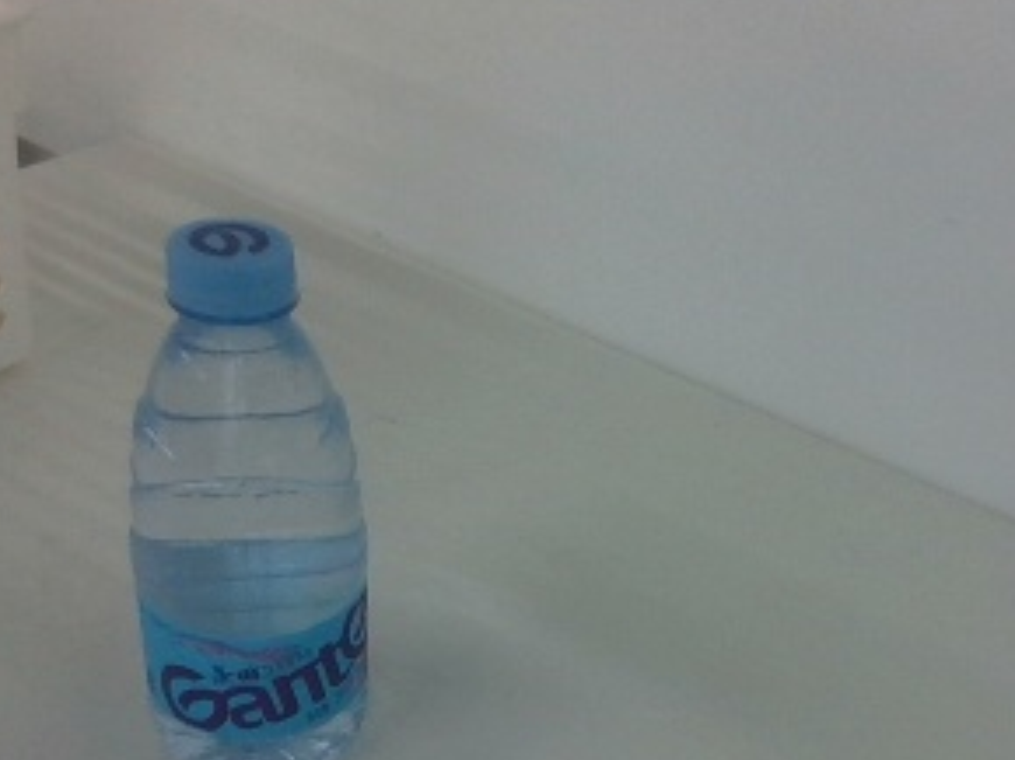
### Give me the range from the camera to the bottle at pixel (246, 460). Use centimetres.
The depth is 40.7 centimetres.

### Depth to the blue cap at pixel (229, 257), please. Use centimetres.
Close to 38.4 centimetres.

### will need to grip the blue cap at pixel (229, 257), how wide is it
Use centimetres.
3.0 centimetres

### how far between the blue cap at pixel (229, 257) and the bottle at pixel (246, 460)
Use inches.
approx 2.1 inches

